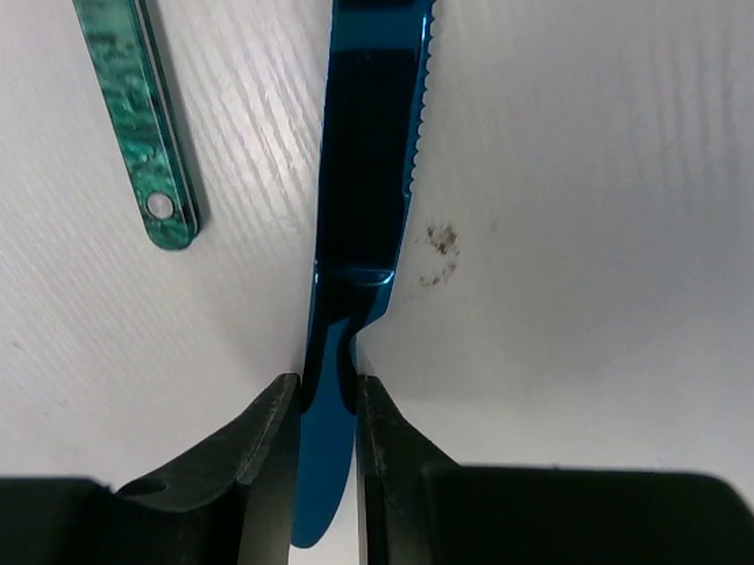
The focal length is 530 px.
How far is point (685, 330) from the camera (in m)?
0.128
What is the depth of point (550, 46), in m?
0.100
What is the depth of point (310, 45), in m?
0.105
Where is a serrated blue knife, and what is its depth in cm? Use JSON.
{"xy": [380, 37], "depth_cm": 9.9}
